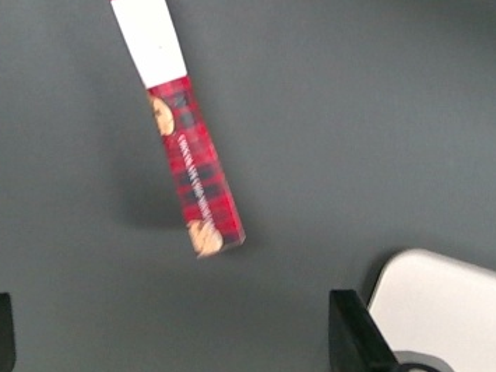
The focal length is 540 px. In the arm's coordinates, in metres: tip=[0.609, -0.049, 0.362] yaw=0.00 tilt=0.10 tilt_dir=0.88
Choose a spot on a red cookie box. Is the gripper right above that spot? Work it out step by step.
Red cookie box: at (173, 108)
Spot straight below the gripper: (167, 156)
Gap right in the image ≈ 0.006 m
Gap up in the image ≈ 0.038 m
Image right, in the arm's axes = (cos(yaw), sin(yaw)) = (cos(0.00), sin(0.00)) = (1.000, 0.000)
Image up, in the arm's axes = (-sin(yaw), cos(yaw)) = (0.000, 1.000)
Move = gap right * image right + gap up * image up = 0.006 * (1.000, 0.000) + 0.038 * (0.000, 1.000) = (0.006, 0.038) m
New position = tip + move = (0.609, -0.049) + (0.006, 0.038) = (0.615, -0.011) m
Length of the move = sqrt(0.006^2 + 0.038^2) = 0.038 m
Lined up (within 0.02 m)? 0.038 >= 0.02, so no
